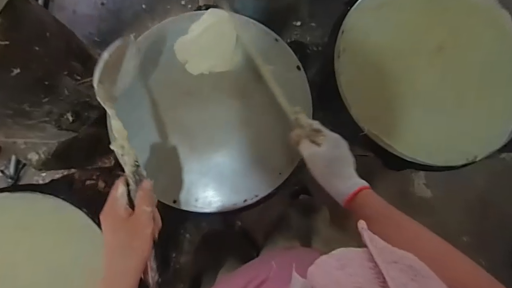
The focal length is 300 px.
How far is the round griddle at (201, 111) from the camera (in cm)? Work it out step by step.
Endpoints: (202, 11), (202, 212)
True size ≈ 39.1 cm
Size in the image = 212 − 11 = 201 px
Distance from the camera = focal length × true size ÷ size in the image = 300 × 39.1 ÷ 201 = 58.4 cm
